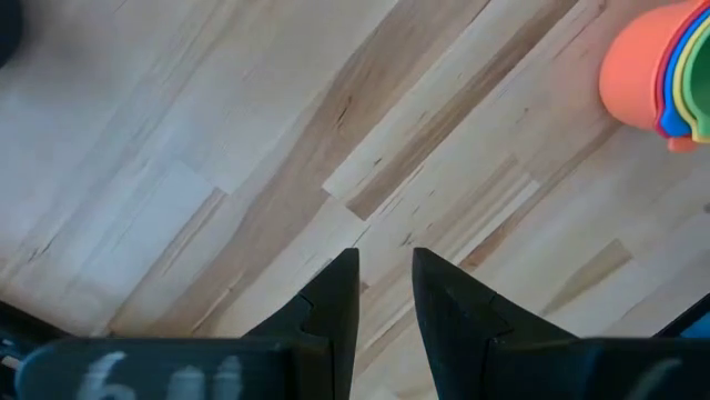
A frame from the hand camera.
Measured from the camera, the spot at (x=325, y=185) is twenty-six centimetres away.
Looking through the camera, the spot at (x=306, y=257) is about twenty-eight centimetres away.
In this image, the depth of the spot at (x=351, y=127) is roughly twenty-five centimetres.
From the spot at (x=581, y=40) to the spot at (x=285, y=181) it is twenty-three centimetres.
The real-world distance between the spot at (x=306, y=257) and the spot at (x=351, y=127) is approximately eleven centimetres.
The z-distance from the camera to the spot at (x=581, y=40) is twenty-five centimetres.
